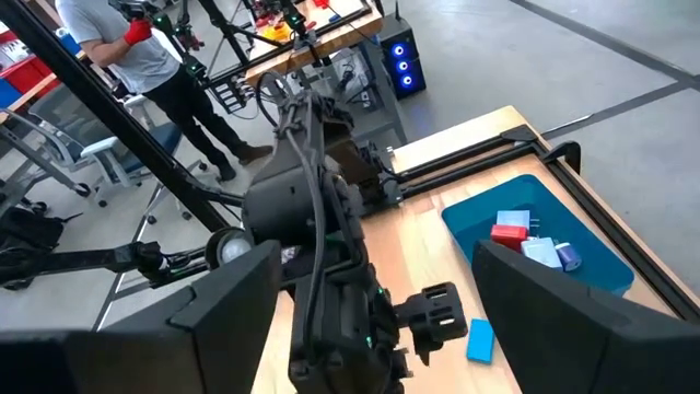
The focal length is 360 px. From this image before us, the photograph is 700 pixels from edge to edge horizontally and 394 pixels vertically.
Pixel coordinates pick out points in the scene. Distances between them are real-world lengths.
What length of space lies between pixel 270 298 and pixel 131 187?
4078mm

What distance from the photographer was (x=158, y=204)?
10.167ft

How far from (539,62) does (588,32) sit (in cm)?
43.3

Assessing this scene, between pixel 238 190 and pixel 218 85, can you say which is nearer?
pixel 218 85

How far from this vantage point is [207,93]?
253.6cm

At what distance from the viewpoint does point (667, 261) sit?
129.9cm

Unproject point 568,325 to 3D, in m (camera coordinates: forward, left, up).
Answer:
(0.067, -0.042, -0.025)

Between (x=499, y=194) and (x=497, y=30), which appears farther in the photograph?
(x=497, y=30)

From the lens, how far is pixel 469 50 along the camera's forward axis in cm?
288.6

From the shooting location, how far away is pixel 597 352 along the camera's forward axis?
6.0 centimetres

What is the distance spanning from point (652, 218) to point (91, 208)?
4.393 m

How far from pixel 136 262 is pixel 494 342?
811 mm

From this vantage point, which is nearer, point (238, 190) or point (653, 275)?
point (653, 275)

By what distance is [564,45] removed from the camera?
96.72 inches

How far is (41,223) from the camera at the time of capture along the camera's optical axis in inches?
130.84

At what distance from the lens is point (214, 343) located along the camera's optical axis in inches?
2.56

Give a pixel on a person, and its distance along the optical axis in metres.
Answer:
(120,44), 1.919 metres

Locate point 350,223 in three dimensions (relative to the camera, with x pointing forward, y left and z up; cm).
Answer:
(25.2, -0.1, -2.1)
